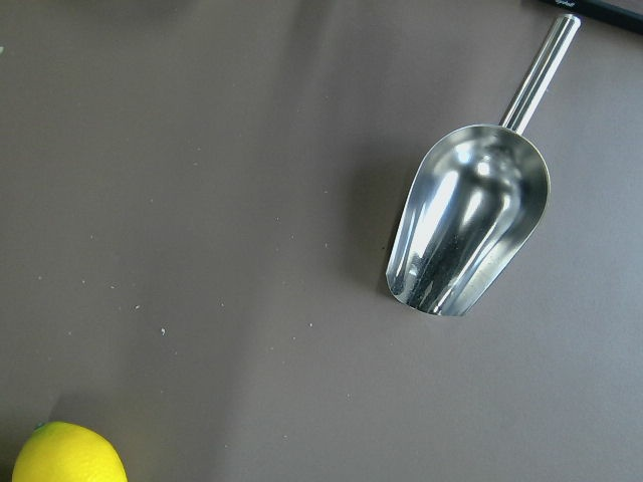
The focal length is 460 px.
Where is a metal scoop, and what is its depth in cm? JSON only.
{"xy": [466, 231], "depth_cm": 35.1}
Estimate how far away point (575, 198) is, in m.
0.379
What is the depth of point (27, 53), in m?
0.364
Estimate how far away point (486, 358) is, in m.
0.367
